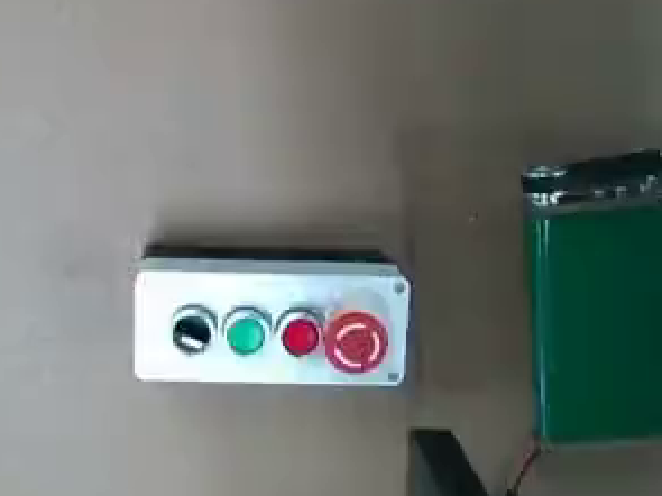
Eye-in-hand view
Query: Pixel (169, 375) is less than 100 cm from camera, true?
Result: Yes.
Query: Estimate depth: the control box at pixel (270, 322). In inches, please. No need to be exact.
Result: 21 in.
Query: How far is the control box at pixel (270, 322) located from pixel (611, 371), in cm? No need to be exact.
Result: 22 cm.
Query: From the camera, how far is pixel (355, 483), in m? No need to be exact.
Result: 0.66 m.
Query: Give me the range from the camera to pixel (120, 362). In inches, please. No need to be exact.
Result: 24 in.
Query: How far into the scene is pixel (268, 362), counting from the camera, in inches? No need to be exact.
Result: 22 in.
